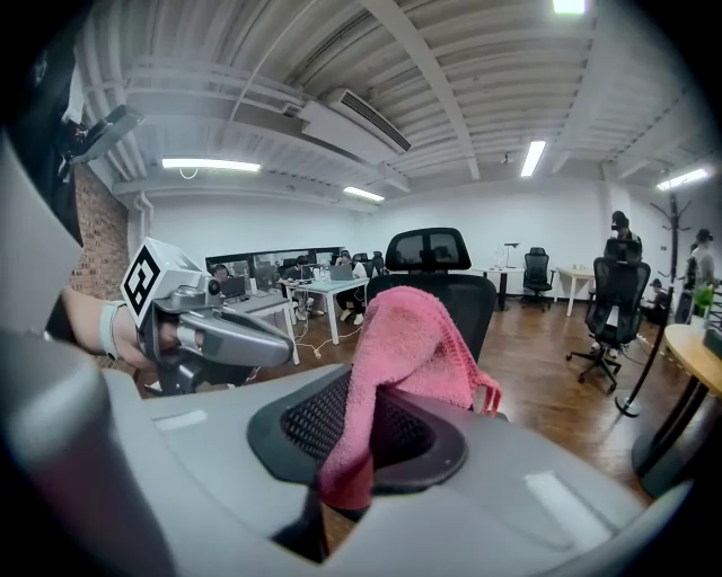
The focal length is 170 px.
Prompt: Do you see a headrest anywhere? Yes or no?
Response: yes

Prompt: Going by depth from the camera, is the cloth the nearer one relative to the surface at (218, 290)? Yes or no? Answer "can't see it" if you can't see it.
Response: yes

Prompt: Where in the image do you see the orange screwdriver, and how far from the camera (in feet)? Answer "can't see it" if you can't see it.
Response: can't see it

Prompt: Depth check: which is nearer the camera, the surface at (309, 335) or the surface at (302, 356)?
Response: the surface at (302, 356)

